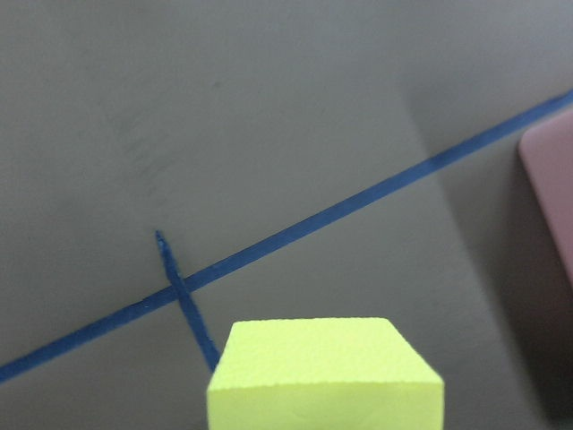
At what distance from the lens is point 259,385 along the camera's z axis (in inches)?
3.27

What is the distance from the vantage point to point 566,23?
305mm

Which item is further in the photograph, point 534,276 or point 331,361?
point 534,276

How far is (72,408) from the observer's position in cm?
25.7

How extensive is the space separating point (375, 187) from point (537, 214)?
0.121m

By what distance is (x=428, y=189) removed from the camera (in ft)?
0.945

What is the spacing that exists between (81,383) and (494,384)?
0.899 feet

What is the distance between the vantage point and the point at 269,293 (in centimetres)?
27.3

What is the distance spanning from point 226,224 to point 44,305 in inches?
4.83

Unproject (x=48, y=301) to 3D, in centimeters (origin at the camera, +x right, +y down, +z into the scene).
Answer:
(-14.8, 5.2, 25.8)

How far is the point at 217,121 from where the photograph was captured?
27.3 centimetres

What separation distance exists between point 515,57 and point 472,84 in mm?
40

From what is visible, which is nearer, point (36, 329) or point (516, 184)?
point (36, 329)

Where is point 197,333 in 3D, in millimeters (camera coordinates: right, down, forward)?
(-57, 75, 267)

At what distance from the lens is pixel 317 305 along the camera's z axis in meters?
0.277

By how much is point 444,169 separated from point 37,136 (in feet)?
0.880

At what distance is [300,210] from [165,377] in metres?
0.138

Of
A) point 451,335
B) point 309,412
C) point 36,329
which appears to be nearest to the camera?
point 309,412

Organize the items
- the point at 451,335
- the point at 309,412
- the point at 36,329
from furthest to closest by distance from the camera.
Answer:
the point at 451,335, the point at 36,329, the point at 309,412

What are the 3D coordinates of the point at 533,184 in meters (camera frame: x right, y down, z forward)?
(0.174, -0.024, 0.293)

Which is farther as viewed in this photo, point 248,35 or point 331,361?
point 248,35

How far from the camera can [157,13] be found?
0.271 meters

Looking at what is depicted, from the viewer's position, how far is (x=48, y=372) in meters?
0.256
